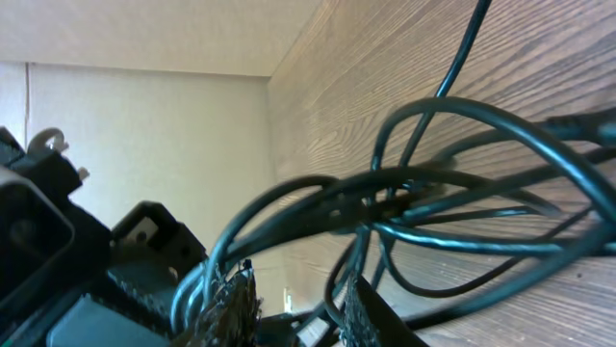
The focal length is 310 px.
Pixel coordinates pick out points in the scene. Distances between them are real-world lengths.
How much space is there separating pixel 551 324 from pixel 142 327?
0.992 ft

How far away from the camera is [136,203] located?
0.880 metres

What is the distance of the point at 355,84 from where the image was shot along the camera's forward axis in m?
0.509

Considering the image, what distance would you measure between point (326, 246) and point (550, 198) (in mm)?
482

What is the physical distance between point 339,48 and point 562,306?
464 mm

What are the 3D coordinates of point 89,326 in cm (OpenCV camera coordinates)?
(-8.6, 6.1, 12.3)

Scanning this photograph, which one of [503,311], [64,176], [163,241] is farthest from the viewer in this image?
[503,311]

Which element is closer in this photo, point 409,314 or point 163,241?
point 163,241

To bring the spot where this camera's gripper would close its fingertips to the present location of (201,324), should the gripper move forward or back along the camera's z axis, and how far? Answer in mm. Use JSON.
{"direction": "back", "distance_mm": 34}

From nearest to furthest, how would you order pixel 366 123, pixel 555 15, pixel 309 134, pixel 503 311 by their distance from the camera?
pixel 555 15 < pixel 503 311 < pixel 366 123 < pixel 309 134

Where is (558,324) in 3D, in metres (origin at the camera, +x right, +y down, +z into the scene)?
(0.203, 0.122, 0.248)

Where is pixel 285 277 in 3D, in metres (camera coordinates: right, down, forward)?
(-0.065, 0.340, 1.007)

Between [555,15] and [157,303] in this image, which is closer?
[157,303]

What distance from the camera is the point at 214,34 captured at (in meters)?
0.700

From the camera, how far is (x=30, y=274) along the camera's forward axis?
0.395 feet

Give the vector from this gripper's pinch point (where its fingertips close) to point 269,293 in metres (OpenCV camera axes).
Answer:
(-0.113, 0.351, 0.895)

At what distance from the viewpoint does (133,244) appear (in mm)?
152

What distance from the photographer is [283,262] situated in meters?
1.011

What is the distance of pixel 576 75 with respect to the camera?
0.222m

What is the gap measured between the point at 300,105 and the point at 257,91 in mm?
323

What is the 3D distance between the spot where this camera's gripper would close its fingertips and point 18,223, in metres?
0.106

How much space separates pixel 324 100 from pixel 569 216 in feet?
1.494

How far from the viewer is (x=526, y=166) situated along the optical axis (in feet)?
0.854

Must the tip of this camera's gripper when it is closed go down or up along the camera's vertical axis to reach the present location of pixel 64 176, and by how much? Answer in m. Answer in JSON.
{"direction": "up", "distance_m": 0.033}

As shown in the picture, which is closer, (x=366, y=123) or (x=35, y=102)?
(x=366, y=123)

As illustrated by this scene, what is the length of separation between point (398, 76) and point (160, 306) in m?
0.375

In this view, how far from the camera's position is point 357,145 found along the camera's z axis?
519 mm
